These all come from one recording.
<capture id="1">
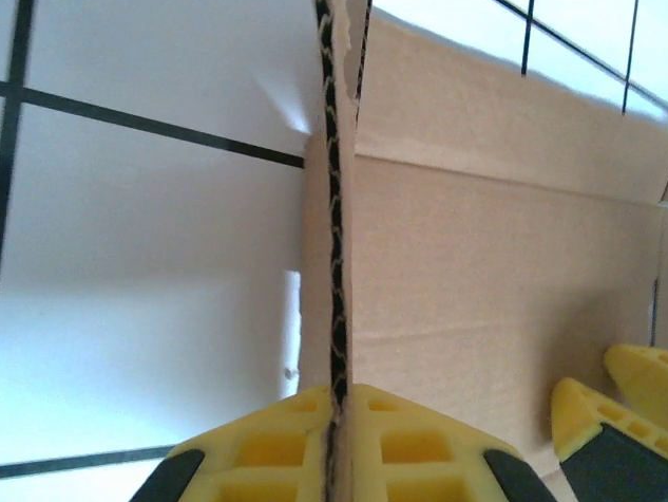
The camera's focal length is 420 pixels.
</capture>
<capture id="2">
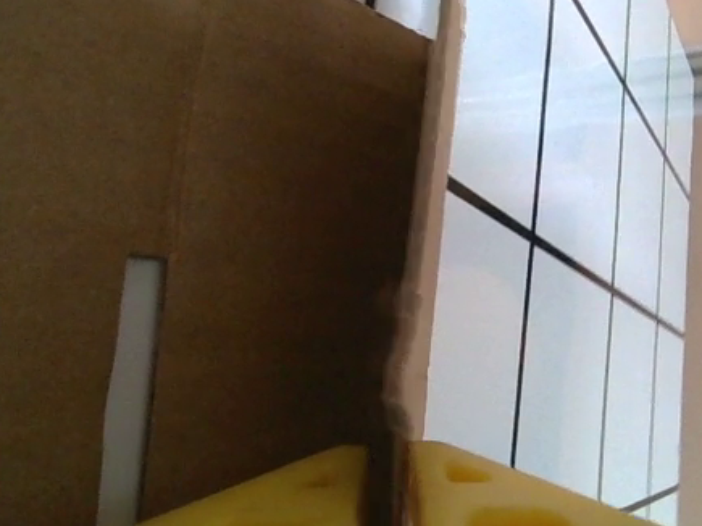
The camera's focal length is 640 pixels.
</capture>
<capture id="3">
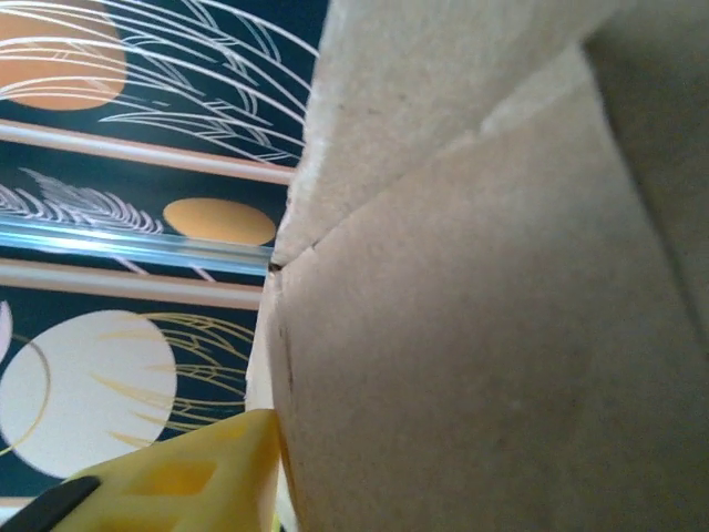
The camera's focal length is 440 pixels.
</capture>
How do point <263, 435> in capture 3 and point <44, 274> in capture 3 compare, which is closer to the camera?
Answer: point <263, 435> in capture 3
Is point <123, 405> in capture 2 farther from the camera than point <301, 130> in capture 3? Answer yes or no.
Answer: no
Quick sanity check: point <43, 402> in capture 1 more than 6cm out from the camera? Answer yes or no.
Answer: yes
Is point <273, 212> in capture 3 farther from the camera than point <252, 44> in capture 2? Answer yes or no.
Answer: yes
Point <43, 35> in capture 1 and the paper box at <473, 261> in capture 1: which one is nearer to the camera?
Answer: point <43, 35> in capture 1
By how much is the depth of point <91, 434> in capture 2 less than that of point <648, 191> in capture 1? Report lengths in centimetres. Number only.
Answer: 19.9
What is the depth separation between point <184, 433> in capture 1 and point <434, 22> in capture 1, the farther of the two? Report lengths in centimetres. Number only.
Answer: 4.5
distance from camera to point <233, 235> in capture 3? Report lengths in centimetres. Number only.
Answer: 75.9
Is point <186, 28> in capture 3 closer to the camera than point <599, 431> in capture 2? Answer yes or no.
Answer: no
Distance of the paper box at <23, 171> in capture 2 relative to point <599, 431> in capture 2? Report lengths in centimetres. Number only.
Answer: 25.6
